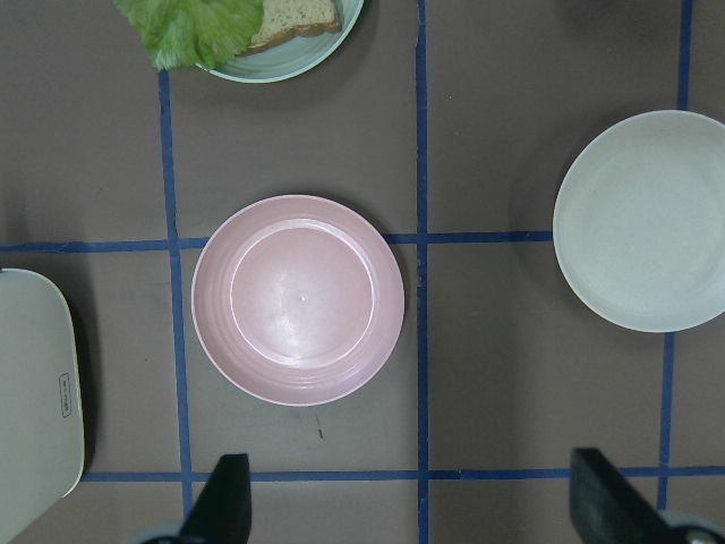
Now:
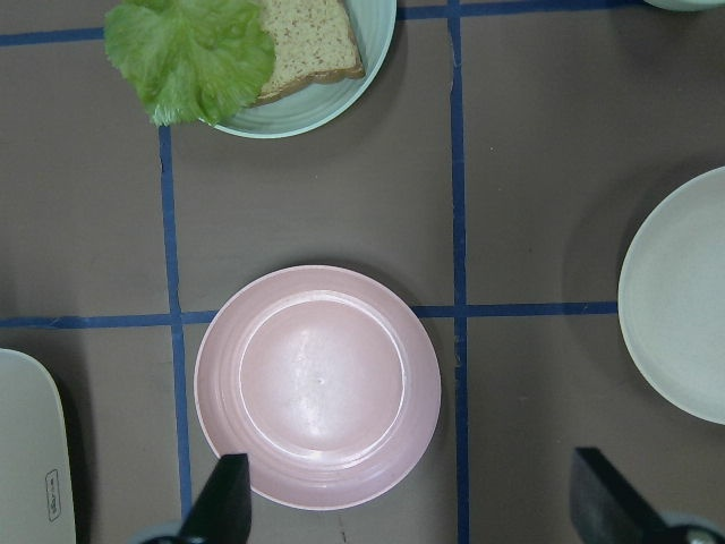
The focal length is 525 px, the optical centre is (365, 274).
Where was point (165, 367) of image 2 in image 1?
[164, 287]
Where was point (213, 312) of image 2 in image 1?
[206, 238]
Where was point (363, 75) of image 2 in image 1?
[340, 29]
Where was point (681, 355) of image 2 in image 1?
[605, 275]
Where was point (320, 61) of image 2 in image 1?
[302, 16]
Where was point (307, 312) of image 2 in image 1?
[290, 238]
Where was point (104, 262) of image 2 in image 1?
[109, 193]
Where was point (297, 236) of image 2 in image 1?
[281, 171]
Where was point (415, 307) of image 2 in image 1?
[383, 234]
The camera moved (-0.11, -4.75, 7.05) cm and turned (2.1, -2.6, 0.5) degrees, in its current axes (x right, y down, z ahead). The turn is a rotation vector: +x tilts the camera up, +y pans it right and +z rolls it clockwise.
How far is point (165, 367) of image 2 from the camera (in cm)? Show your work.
In image 1: (164, 287)
Lens distortion: small
Corrected for the turn = (164, 287) rotated by (-2.1, 2.6, -0.5) degrees = (191, 308)
Shift in y = 308 − 367 = -59 px
Pixels from centre = 308 − 274 = 34 px
Depth = (focal length × move down − pixels from centre × move ahead) / shift = (525 × (-4.75) − 34 × 7.05) / (-59) = (-2493.75 − 239.7) / (-59) = -2733.45 / (-59) = 46.3 cm
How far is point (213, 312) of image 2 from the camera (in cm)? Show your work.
In image 1: (206, 238)
Lens distortion: small
Corrected for the turn = (206, 238) rotated by (-2.1, 2.6, -0.5) degrees = (232, 259)
Shift in y = 259 − 312 = -53 px
Pixels from centre = 259 − 274 = -15 px
Depth = (focal length × move down − pixels from centre × move ahead) / shift = (525 × (-4.75) − (-15) × 7.05) / (-53) = (-2493.75 − (-105.75)) / (-53) = -2388 / (-53) = 45.1 cm
